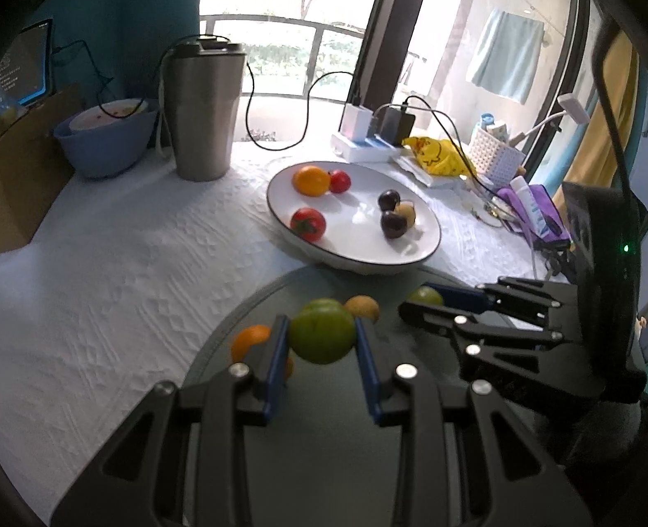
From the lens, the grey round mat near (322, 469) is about 0.107 meters away.
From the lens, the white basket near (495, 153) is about 0.376 meters away.
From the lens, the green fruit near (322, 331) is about 0.106 meters away.
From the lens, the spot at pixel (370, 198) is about 0.296 meters away.
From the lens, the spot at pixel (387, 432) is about 0.129 meters away.
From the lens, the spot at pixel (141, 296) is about 0.152 meters away.
